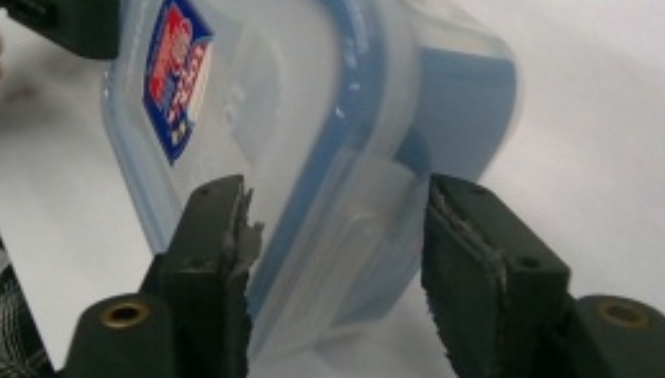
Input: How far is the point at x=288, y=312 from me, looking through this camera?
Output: approximately 9.9 cm
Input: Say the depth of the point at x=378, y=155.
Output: approximately 8.8 cm
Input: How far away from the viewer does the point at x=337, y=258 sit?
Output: approximately 9.8 cm
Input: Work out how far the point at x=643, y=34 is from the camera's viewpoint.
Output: approximately 16.4 cm
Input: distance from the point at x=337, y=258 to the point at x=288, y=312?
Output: approximately 1.3 cm
